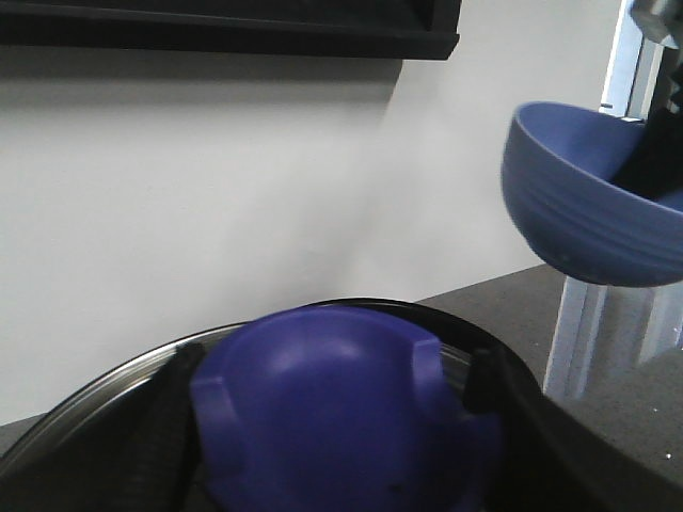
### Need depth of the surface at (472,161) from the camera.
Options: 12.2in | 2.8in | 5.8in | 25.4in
25.4in

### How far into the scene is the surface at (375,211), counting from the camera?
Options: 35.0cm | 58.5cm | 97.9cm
58.5cm

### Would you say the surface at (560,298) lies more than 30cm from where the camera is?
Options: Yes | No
Yes

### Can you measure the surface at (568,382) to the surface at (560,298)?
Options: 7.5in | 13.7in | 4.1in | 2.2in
7.5in

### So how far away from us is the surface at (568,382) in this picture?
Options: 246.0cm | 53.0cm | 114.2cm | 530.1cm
53.0cm

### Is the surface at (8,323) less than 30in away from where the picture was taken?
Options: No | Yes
Yes

